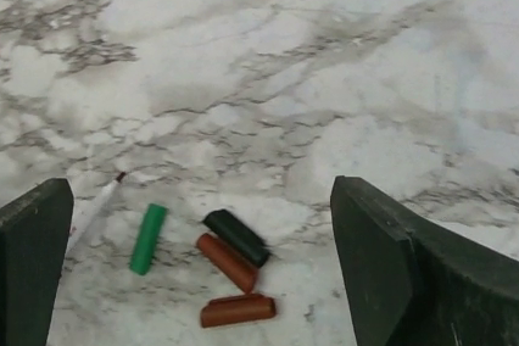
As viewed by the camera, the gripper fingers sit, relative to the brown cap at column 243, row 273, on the left.
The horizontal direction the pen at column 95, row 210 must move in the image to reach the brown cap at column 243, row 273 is right.
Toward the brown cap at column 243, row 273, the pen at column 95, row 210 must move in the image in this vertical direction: down.
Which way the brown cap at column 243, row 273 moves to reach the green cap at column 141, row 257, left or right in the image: left.
